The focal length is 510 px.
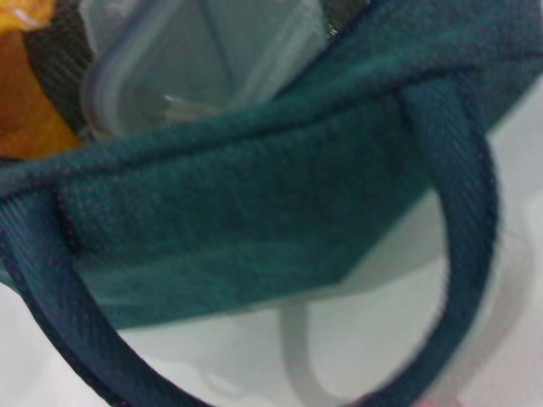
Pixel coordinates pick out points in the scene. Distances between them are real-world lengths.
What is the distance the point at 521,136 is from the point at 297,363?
177mm

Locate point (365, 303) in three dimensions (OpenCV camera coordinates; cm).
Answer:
(4.7, 5.3, 27.6)

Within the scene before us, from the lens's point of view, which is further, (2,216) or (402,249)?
(402,249)

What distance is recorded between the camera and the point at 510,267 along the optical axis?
259 millimetres

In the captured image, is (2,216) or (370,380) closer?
(2,216)

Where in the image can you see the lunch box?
(212, 59)

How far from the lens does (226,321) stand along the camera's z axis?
0.30m

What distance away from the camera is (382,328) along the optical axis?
0.27m

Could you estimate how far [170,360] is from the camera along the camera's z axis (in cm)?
30.0

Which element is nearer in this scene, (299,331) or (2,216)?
(2,216)

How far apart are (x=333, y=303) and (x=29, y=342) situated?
0.666 feet

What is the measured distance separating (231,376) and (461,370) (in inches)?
4.75

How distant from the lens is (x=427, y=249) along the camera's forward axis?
0.28 meters

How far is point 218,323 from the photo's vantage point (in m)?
0.30

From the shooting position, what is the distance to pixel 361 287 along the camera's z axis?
0.28 metres

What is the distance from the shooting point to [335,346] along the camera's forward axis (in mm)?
272

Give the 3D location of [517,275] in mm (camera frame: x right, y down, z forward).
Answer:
(118, 35, 256)

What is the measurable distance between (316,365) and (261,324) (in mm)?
38

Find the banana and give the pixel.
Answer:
(25, 102)
